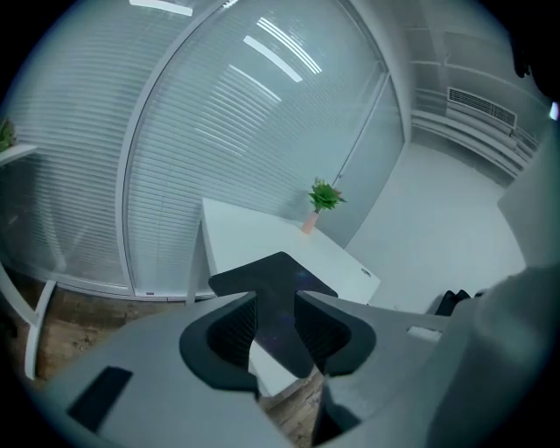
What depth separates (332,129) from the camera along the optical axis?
2.292 feet

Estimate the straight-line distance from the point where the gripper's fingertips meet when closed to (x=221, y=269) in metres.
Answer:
0.193

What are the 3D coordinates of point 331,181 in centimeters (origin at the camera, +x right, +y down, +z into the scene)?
(38.0, -32.7, 93.6)

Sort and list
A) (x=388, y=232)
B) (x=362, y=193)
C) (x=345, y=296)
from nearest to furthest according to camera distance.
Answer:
(x=345, y=296)
(x=362, y=193)
(x=388, y=232)

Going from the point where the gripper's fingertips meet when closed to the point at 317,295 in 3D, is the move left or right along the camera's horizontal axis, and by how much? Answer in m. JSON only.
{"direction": "right", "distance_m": 0.022}

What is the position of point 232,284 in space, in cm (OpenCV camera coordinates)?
(-9.1, 11.3, 22.9)

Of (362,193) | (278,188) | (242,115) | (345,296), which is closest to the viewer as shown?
(345,296)

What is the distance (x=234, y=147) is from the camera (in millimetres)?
506

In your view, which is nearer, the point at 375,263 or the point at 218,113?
the point at 218,113

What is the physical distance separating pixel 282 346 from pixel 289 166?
73.9cm

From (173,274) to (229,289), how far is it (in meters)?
0.712

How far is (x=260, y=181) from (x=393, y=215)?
1.917 meters

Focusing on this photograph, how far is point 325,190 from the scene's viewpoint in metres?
0.671

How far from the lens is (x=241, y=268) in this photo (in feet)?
0.921

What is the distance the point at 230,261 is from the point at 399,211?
7.133 ft

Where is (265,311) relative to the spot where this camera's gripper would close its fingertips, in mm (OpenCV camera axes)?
(-35, 102, 101)

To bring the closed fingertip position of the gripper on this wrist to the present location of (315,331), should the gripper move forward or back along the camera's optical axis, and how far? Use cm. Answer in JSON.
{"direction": "back", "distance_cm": 3.2}

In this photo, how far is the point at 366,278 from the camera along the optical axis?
0.598 m

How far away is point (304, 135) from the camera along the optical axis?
0.637 m

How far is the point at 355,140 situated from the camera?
33.30 inches

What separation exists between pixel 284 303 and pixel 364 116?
1310mm

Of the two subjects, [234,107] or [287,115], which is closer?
[234,107]

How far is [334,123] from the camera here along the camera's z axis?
68.4 cm

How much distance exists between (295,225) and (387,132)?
148.1cm

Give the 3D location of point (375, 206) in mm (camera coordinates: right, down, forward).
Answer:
(1401, -277, 1701)

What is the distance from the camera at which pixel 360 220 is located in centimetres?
170.7

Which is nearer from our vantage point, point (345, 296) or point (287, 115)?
point (345, 296)
